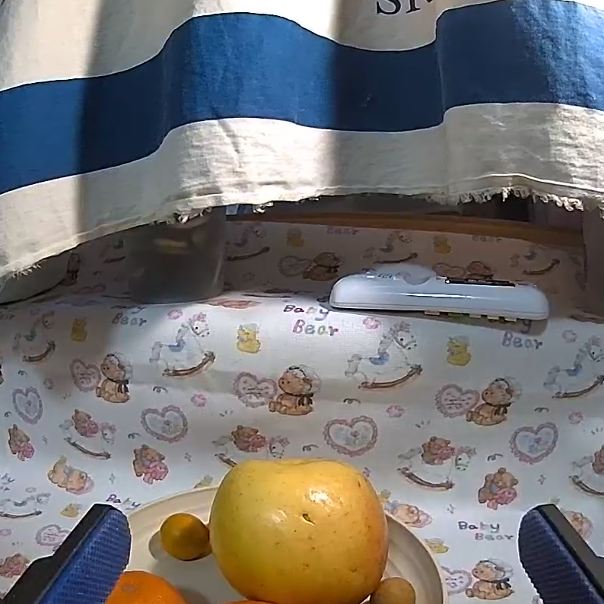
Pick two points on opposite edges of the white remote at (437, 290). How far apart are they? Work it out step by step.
True span ≈ 13.5 cm
Edges: (333, 283), (547, 298)
Span in the image = √((547 - 333)² + (298 - 283)²) = 215 px
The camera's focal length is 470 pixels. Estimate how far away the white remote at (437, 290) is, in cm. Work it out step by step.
Distance from the camera = focal length · true span / span in the image = 470 · 13.5 / 215 = 29.5 cm
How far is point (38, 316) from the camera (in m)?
0.314
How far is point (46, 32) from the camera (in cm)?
18.6
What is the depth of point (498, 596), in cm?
23.3
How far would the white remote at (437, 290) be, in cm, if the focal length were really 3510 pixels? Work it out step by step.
Distance from the camera = focal length · true span / span in the image = 3510 · 13.5 / 215 = 220.4 cm
